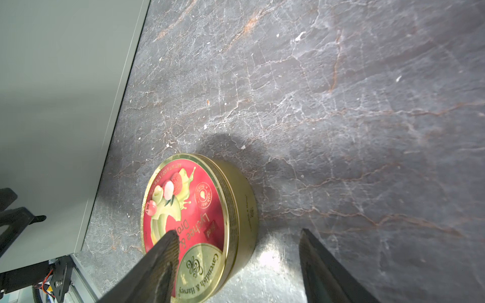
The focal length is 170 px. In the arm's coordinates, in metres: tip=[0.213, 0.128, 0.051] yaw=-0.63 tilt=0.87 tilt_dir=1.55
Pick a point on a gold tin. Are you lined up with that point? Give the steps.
Gold tin: pixel (209, 209)
Where the gripper would land, going straight down: (267, 225)
Gap right in the image ≈ -0.022 m
Gap up in the image ≈ 0.014 m
Image right, in the arm's axes = (cos(yaw), sin(yaw)) = (cos(-0.63), sin(-0.63)) = (0.808, -0.589)
Image up, in the arm's axes = (-sin(yaw), cos(yaw)) = (0.589, 0.808)
Move = gap right * image right + gap up * image up = -0.022 * (0.808, -0.589) + 0.014 * (0.589, 0.808) = (-0.010, 0.024) m
Goal = tip + move = (0.213, 0.128) + (-0.010, 0.024) = (0.203, 0.152) m
Length of the move = sqrt((-0.010)^2 + 0.024^2) = 0.026 m
Lined up (within 0.02 m)? 0.026 >= 0.02, so no
